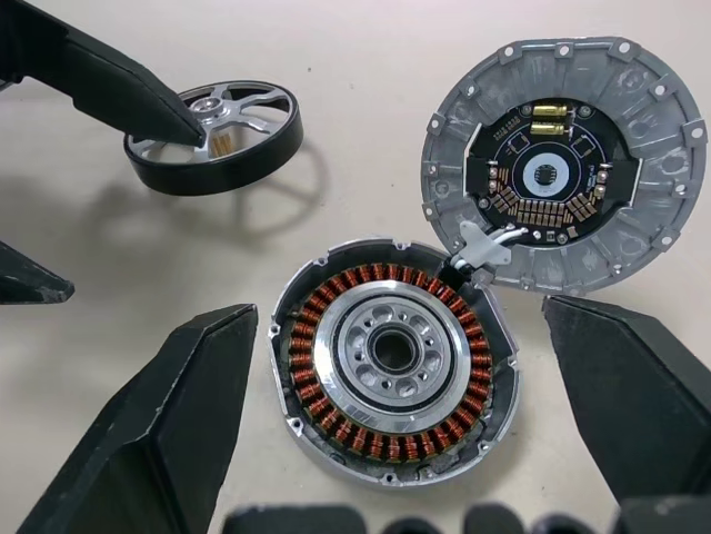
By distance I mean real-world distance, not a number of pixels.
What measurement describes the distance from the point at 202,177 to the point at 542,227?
0.455 ft

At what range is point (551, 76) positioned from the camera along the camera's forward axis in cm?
14.4

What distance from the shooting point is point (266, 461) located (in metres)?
0.156

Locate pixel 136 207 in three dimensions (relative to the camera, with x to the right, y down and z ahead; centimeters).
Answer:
(-10.1, -2.8, 20.6)

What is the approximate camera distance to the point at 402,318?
170mm

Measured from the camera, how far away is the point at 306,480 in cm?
15.5

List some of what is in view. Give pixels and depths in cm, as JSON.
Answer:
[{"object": "motor housing", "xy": [394, 358], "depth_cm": 16.3}, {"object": "spoked rotor", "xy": [214, 136], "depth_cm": 19.6}, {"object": "lid", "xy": [568, 166], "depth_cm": 15.3}]

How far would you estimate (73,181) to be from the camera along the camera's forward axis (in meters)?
0.208

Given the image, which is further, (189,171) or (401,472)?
(189,171)

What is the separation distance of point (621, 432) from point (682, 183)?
4.01 inches

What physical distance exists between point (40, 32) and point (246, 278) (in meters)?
0.114

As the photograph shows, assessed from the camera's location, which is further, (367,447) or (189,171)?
(189,171)

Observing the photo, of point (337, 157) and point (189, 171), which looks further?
point (337, 157)

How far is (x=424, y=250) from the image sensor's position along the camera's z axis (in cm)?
18.0

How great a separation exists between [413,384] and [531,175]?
0.087 meters

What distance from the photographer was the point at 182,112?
0.160 metres

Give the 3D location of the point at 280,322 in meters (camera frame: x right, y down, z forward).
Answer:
(-0.026, 0.021, 0.162)

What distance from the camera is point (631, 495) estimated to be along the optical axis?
7.0 cm
